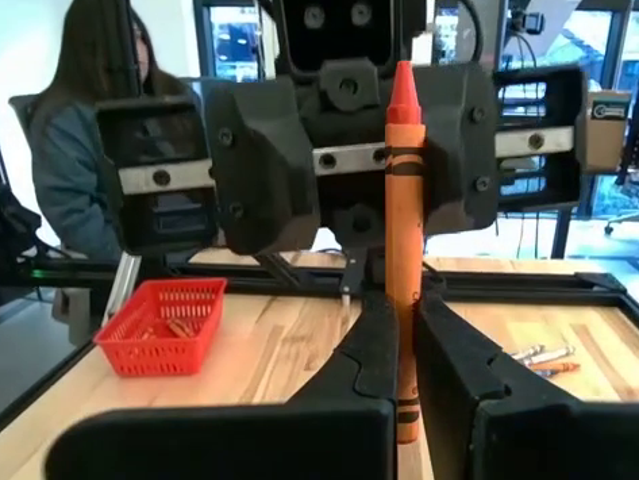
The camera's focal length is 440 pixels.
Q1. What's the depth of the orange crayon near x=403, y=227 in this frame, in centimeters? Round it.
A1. 10 centimeters.

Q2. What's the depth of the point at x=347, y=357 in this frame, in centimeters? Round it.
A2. 7 centimeters.

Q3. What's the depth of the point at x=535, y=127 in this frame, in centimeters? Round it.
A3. 16 centimeters.

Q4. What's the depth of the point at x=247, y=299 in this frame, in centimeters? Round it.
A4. 70 centimeters.

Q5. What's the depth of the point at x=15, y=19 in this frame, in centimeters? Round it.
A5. 236 centimeters.

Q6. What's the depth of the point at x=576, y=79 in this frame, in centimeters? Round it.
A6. 16 centimeters.

